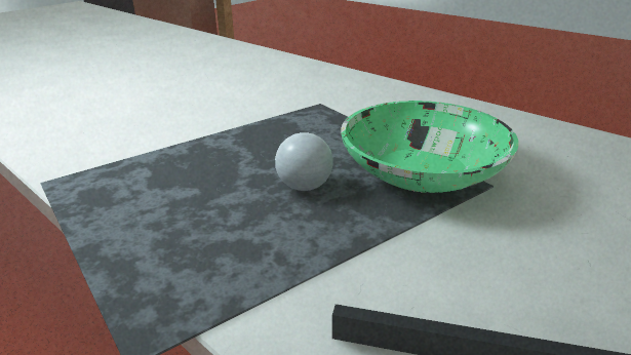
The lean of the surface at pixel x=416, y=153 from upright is 89°.
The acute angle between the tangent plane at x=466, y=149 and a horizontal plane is 37°.
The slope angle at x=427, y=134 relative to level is 39°.
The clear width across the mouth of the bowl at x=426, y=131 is 16 centimetres.
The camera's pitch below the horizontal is 30°.
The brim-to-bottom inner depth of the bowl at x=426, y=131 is 4 centimetres.
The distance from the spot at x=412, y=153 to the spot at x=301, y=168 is 15 centimetres.
